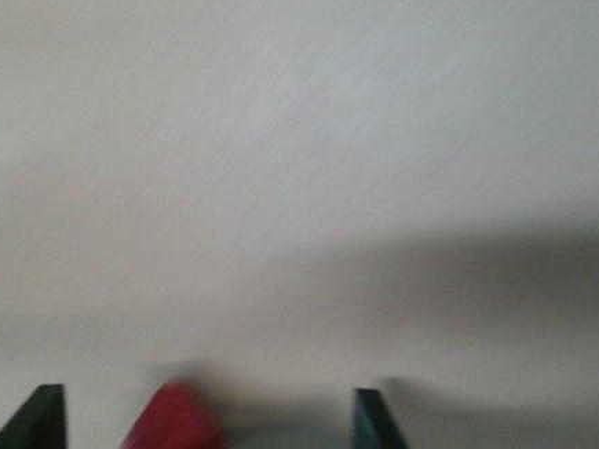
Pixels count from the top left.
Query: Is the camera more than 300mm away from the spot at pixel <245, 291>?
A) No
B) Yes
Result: A
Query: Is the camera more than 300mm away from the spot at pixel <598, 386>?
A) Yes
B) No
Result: B
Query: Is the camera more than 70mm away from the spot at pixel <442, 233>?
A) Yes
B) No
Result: A
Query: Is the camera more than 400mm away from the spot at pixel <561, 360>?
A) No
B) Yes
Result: A
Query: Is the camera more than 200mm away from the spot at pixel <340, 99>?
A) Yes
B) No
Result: B
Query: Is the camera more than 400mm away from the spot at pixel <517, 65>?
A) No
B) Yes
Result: A
